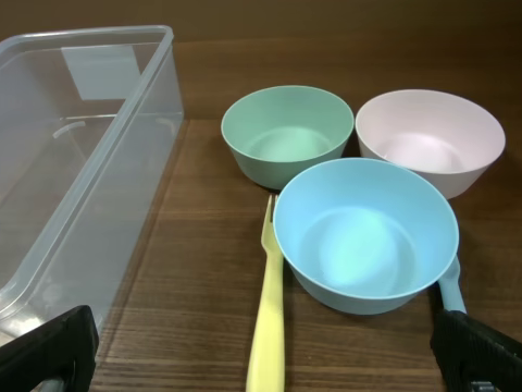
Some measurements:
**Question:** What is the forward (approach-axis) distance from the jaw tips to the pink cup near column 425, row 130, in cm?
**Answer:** 27.9 centimeters

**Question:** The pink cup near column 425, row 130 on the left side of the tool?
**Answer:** No

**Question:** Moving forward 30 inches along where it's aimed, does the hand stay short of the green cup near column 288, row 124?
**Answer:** No

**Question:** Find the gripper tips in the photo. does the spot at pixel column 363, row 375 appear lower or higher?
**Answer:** Lower

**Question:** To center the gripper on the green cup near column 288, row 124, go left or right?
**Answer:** Right

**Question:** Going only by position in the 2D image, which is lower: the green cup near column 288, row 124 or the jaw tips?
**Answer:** The jaw tips

